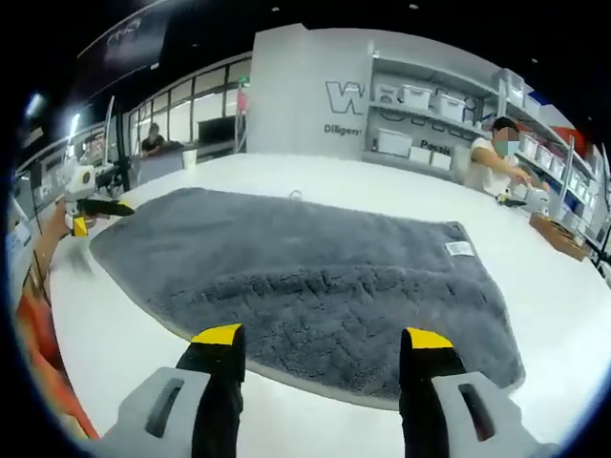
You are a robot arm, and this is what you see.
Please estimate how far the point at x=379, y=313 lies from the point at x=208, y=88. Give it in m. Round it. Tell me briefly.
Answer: Roughly 4.8 m in a straight line.
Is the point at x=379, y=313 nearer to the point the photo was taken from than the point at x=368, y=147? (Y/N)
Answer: Y.
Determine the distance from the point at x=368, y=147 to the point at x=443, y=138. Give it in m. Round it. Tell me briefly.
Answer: My estimate is 1.1 m.
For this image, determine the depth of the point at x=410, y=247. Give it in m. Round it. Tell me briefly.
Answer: It's about 0.3 m away.
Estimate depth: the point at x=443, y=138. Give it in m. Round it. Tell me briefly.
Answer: That's 2.0 m.
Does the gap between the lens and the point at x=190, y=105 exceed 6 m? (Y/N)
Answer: N.
